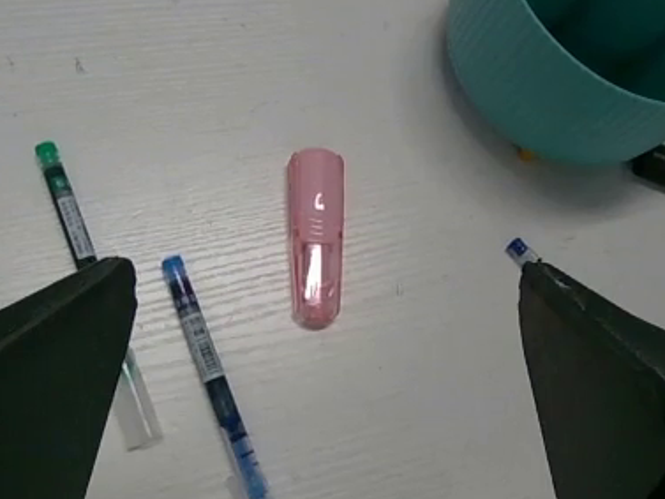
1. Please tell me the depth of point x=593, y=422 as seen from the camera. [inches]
It's 4.1 in away.
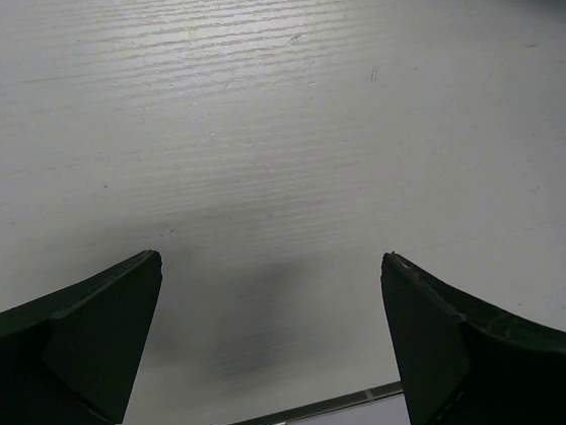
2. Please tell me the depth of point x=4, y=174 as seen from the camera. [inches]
It's 7.9 in away.
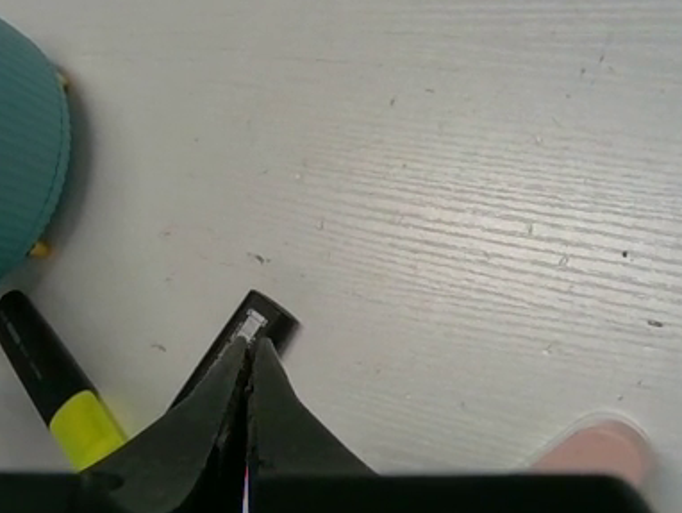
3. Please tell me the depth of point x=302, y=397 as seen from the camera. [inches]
It's 11.0 in away.
